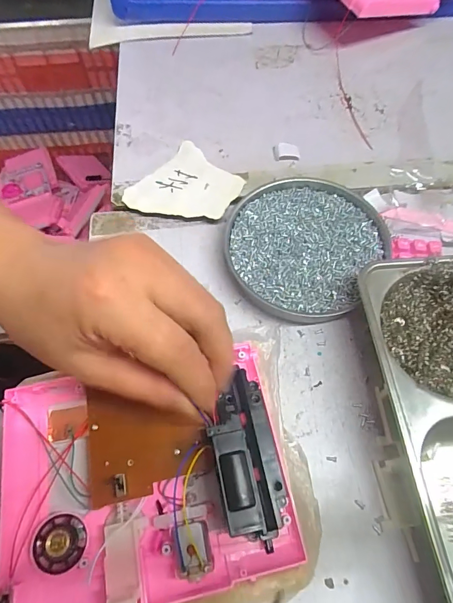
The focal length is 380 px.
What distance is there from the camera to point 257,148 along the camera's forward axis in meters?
0.40

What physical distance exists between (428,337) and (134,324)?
0.21m

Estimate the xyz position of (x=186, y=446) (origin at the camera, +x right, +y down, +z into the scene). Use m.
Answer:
(-0.025, 0.090, 0.239)

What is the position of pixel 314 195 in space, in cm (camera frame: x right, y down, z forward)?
(8.1, -9.8, 35.5)

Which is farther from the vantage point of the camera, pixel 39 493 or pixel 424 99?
pixel 424 99

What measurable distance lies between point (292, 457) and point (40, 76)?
1188mm

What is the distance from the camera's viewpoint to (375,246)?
0.33 metres

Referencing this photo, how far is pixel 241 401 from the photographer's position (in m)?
0.24

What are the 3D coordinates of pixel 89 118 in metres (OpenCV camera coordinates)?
(-0.414, -0.552, 1.159)

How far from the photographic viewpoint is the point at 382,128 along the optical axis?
0.41 meters

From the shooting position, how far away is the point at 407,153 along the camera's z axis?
1.284 feet

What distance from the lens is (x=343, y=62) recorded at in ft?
1.52

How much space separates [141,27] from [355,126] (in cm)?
30.6

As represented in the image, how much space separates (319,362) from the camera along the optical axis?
30.2cm

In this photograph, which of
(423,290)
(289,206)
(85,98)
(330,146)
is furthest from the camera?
(85,98)

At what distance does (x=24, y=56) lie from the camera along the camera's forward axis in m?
0.99

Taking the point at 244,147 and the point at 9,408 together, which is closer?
the point at 9,408

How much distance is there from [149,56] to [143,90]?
66mm

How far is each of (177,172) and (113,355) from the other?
24.5 centimetres

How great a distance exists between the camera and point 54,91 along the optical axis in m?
1.06

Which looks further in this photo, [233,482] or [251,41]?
[251,41]

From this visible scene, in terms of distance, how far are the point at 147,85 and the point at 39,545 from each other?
1.489ft

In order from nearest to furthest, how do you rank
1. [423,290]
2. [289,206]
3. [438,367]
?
1. [438,367]
2. [423,290]
3. [289,206]
